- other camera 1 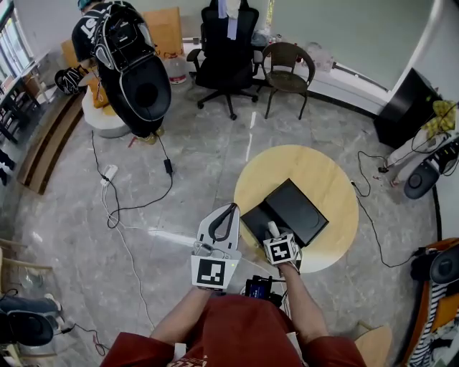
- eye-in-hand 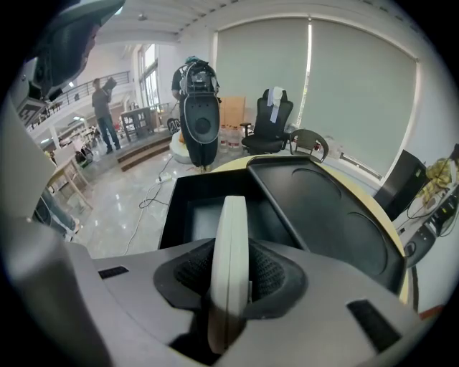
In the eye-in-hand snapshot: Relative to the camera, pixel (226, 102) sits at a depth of 182 cm.
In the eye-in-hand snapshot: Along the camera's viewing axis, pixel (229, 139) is 200 cm out.
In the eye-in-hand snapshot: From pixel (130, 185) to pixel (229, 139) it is 187 cm.
